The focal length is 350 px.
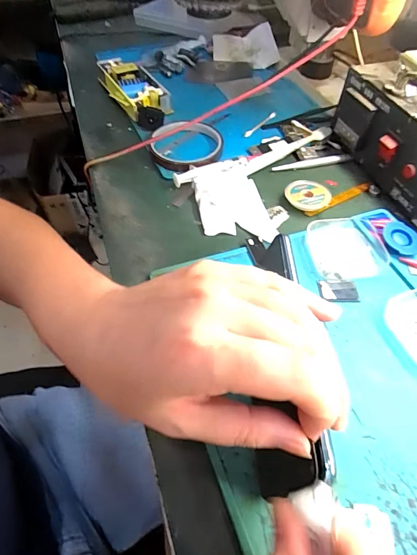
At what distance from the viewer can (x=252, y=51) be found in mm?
558

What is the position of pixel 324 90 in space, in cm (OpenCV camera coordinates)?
(15.9, -25.6, 48.4)

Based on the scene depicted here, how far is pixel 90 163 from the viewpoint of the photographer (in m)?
0.399

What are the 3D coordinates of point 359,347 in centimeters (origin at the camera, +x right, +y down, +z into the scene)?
(11.5, 5.3, 27.2)

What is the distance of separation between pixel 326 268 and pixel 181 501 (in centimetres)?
20.5

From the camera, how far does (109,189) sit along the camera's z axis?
14.75 inches

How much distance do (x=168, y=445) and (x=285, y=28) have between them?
63.0 centimetres

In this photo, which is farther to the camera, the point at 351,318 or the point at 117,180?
the point at 117,180

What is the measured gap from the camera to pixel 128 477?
0.413 m

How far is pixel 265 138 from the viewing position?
17.22 inches

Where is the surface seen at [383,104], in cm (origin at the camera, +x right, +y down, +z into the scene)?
(17.1, -16.9, 34.6)

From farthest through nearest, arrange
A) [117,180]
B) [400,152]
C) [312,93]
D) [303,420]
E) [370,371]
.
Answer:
[312,93]
[117,180]
[400,152]
[370,371]
[303,420]

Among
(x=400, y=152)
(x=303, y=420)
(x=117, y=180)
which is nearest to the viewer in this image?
(x=303, y=420)

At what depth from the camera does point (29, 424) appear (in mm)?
421

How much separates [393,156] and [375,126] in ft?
0.124

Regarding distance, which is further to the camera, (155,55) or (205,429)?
(155,55)

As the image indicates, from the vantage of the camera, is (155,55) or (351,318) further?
(155,55)

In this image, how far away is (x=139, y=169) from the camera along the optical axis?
1.315ft

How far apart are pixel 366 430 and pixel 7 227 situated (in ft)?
0.991

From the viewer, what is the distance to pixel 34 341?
1206 mm

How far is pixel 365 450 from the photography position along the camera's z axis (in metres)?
0.226

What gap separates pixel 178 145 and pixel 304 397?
362mm

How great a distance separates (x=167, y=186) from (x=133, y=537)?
1.387 ft
